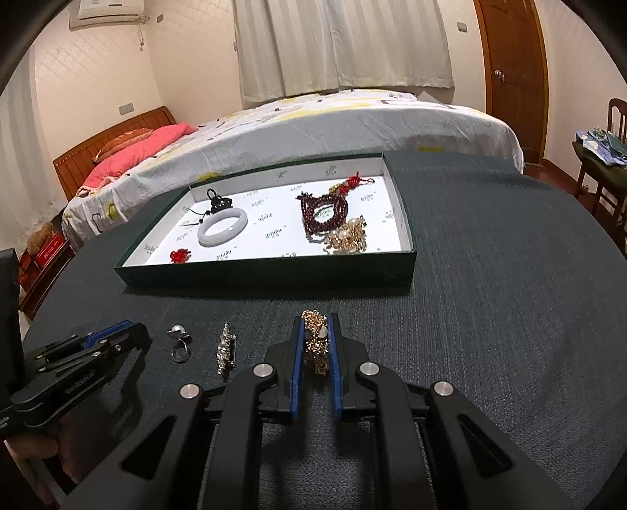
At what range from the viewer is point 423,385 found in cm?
11.7

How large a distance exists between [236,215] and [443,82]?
1.967m

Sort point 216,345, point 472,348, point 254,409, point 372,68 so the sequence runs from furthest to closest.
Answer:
point 372,68
point 216,345
point 472,348
point 254,409

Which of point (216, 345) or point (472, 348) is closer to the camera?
point (472, 348)

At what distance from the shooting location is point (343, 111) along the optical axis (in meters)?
0.461

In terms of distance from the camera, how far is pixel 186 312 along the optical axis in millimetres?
194

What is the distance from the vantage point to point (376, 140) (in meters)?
0.477

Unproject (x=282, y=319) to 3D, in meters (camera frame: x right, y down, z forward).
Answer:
(-0.025, 0.041, 0.173)

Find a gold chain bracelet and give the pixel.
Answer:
(315, 345)

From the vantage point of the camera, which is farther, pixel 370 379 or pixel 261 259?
pixel 261 259

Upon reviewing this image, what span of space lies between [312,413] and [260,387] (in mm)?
67

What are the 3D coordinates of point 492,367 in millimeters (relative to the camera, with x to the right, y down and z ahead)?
(111, 64, 110)

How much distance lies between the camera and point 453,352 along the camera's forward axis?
126mm

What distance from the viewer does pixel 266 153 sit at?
0.534m

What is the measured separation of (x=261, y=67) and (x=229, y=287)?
1969mm

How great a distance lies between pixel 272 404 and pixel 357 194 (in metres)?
0.263

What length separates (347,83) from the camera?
4.627 feet

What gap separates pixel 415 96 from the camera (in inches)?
54.93
